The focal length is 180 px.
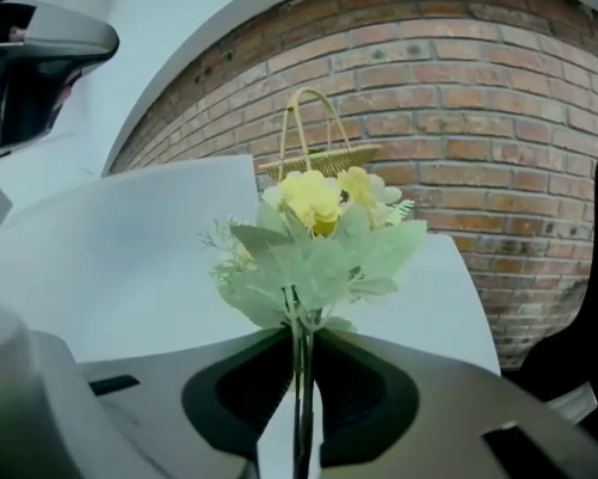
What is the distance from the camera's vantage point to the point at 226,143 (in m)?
0.579

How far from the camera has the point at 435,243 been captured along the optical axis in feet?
1.158

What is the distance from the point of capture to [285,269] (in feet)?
0.329

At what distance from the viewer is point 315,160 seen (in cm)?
24.3

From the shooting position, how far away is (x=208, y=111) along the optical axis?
0.555 metres

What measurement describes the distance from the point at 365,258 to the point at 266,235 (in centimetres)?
5.9

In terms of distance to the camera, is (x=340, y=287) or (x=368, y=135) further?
(x=368, y=135)

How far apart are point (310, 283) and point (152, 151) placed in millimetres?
1304

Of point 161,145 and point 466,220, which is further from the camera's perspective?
point 161,145

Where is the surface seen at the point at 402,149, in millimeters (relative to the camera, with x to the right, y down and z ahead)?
(236, -206, 349)

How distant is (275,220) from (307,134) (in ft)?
1.413

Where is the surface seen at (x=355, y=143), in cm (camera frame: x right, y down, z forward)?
(13.5, -23.3, 39.5)

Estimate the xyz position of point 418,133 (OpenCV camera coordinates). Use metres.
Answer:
(0.262, -0.236, 0.315)

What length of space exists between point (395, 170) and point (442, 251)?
8.45 inches

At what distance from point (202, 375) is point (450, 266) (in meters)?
0.391

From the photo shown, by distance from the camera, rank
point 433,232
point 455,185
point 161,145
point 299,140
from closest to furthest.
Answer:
point 455,185 < point 433,232 < point 299,140 < point 161,145

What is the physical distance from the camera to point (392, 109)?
12.56 inches

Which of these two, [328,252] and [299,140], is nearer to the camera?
[328,252]

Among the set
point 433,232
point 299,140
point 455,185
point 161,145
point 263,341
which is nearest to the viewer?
point 263,341

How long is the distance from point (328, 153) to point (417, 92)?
0.298 metres

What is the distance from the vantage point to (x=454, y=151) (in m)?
0.292

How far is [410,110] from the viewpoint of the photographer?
0.302 m

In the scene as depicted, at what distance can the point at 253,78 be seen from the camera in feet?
1.393
